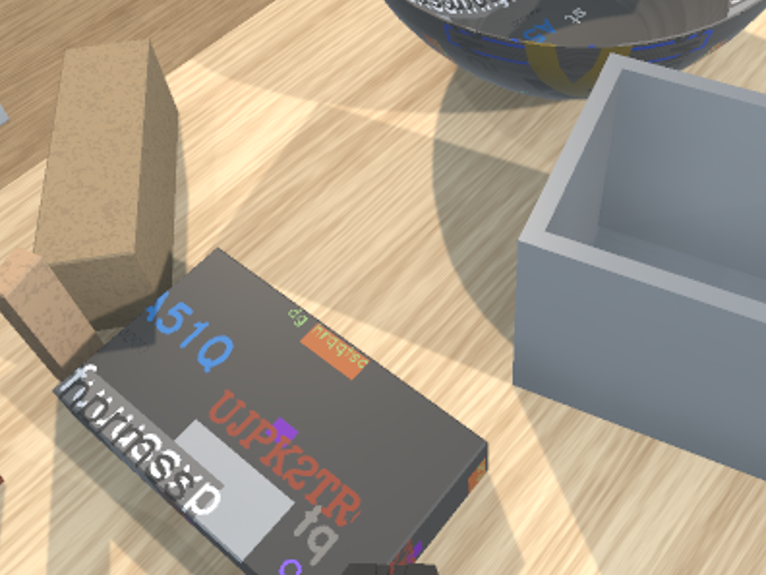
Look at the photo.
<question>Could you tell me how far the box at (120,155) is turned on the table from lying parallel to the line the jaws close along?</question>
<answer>79 deg</answer>
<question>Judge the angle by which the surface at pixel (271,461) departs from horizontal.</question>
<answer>0 deg</answer>
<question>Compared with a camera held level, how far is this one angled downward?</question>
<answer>56 deg</answer>
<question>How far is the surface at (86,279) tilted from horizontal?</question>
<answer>90 deg</answer>
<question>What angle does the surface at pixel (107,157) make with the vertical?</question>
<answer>90 deg</answer>
